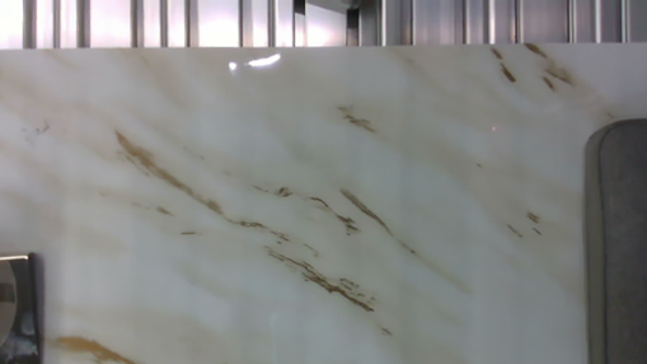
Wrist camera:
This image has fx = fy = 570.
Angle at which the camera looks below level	84°
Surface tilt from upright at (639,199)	89°
